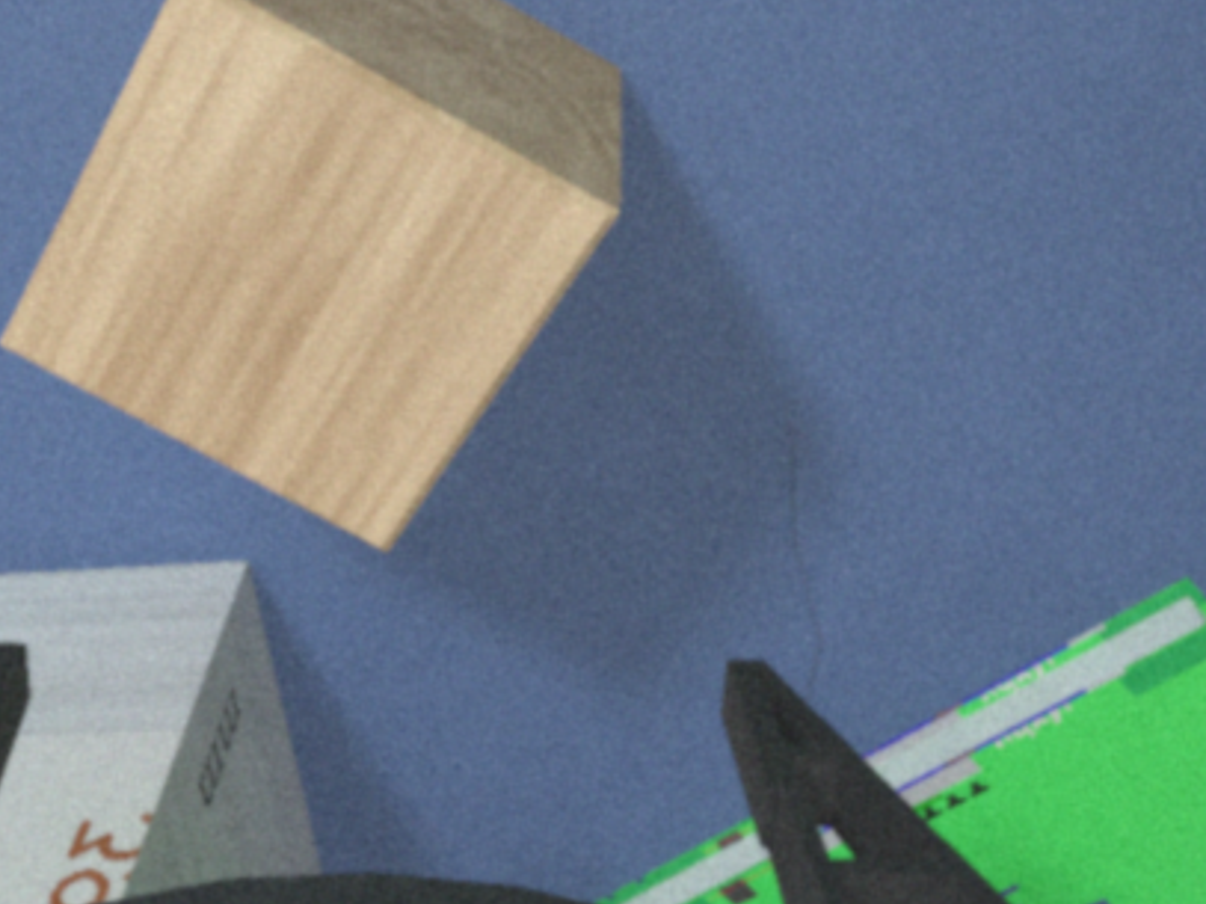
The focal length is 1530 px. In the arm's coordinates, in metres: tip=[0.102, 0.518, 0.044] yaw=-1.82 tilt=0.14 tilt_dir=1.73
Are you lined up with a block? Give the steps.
Block: pixel (327, 211)
Where the gripper would land: (453, 330)
Error right in the picture ~ -0.008 m
Error up in the picture ~ 0.037 m
Picture right, in the arm's axes = (cos(yaw), sin(yaw)) = (cos(-1.82), sin(-1.82)) = (-0.247, -0.969)
Picture up, in the arm's axes = (-sin(yaw), cos(yaw)) = (0.969, -0.247)
Move = error right * picture right + error up * picture up = -0.008 * (-0.247, -0.969) + 0.037 * (0.969, -0.247) = (0.038, -0.001) m
Target = tip + move = (0.102, 0.518) + (0.038, -0.001) = (0.140, 0.517) m
Distance to move = sqrt(0.038**2 + (-0.001)**2) = 0.038 m
Lined up (within 0.02 m)? 0.038 >= 0.02, so no
